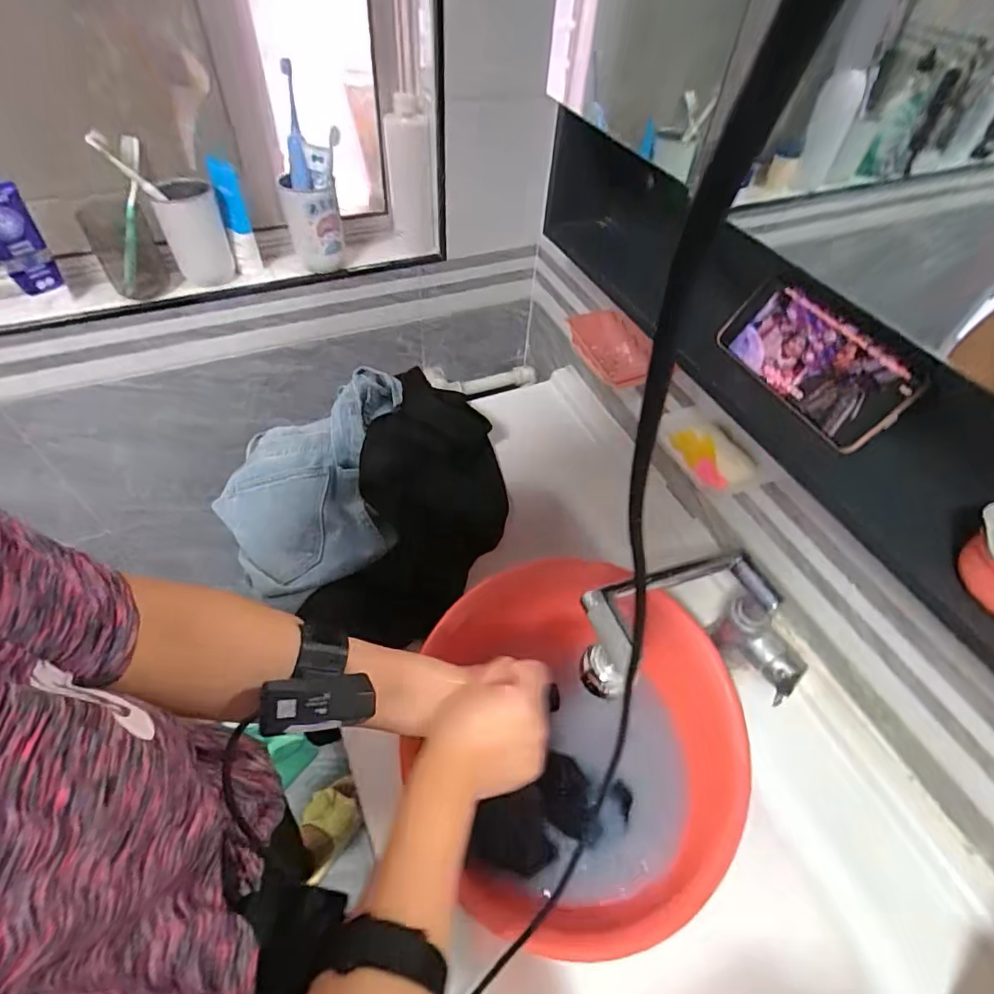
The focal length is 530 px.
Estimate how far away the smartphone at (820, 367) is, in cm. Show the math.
Edge pixels: (748, 299), (893, 424)
Actual span across the view: about 16.4 cm
Span in pixels = sqrt((893 - 748)^2 + (424 - 299)^2) = 191 px
Depth = focal length * actual span / span in pixels = 530 * 16.4 / 191 = 45.5 cm
